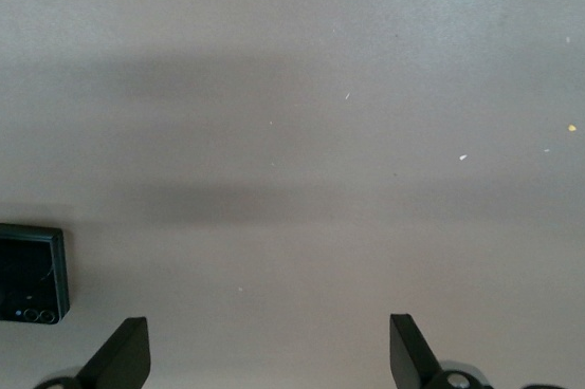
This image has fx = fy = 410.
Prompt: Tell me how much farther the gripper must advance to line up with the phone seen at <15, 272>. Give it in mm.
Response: 160 millimeters

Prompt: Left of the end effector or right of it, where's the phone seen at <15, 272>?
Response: Left

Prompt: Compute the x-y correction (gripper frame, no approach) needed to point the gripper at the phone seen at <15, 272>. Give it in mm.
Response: Left by 213 millimeters / down by 38 millimeters

